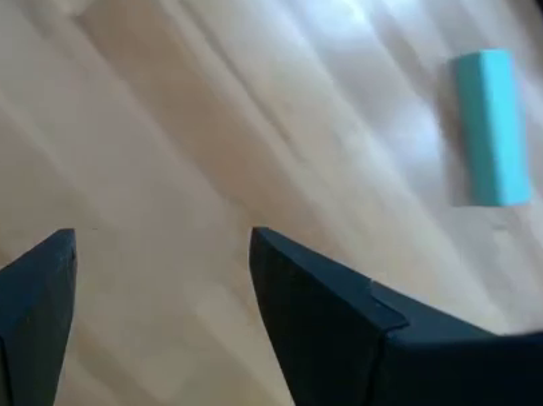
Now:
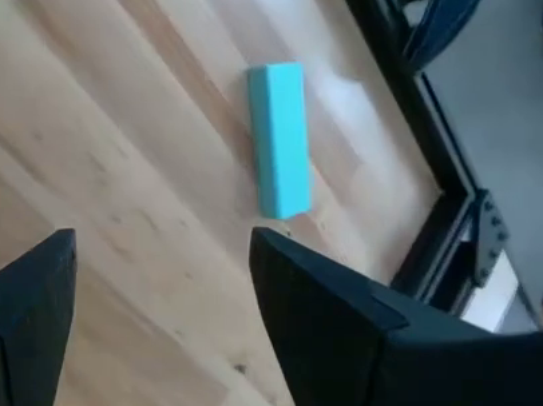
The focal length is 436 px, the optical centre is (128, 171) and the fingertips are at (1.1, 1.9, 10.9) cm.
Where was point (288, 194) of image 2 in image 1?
[511, 180]
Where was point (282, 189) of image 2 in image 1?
[505, 174]
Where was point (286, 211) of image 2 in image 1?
[511, 198]
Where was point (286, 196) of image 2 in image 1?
[510, 182]
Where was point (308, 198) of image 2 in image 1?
[529, 182]
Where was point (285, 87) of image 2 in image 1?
[499, 71]
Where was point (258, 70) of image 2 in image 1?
[468, 55]
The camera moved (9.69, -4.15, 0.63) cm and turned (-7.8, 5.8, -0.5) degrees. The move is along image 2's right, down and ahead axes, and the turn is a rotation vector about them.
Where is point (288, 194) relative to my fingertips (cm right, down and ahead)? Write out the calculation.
Match in image 1: (511, 180)
Lens distortion: small
With the camera's turn undone = (511, 180) rotated by (7.8, -5.8, 0.5) degrees = (441, 125)
Shift in x = 441 - 288 = 153 px
Pixels from centre = 441 - 128 = 313 px
Depth = (focal length * move right - pixels from centre * move ahead) / shift = (436 * 9.69 - 313 * 0.63) / 153 = (4224.84 - 197.19) / 153 = 4027.65 / 153 = 26.3 cm
Right of the camera = (x - centre x) * depth / focal length = (288 - 128) * 26.3 / 436 = 9.7 cm
Down from the camera = (y - centre y) * depth / focal length = (194 - 171) * 26.3 / 436 = 1.4 cm
From the fingertips = (right, down, depth) - fingertips = (9.7, 1.4, 26.3) - (1.1, 1.9, 10.9) = (8.6, -0.5, 15.4) cm
If I closed now, would that point be between the fingertips? no
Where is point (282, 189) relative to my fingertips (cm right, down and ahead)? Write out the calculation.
Match in image 1: (505, 174)
Lens distortion: small
With the camera's turn undone = (505, 174) rotated by (7.8, -5.8, 0.5) degrees = (436, 119)
Shift in x = 436 - 282 = 154 px
Pixels from centre = 436 - 128 = 308 px
Depth = (focal length * move right - pixels from centre * move ahead) / shift = (436 * 9.69 - 308 * 0.63) / 154 = (4224.84 - 194.04) / 154 = 4030.8 / 154 = 26.2 cm
Right of the camera = (x - centre x) * depth / focal length = (282 - 128) * 26.2 / 436 = 9.3 cm
Down from the camera = (y - centre y) * depth / focal length = (189 - 171) * 26.2 / 436 = 1.1 cm
From the fingertips = (right, down, depth) - fingertips = (9.3, 1.1, 26.2) - (1.1, 1.9, 10.9) = (8.2, -0.8, 15.3) cm
If I closed now, would that point be between the fingertips? no
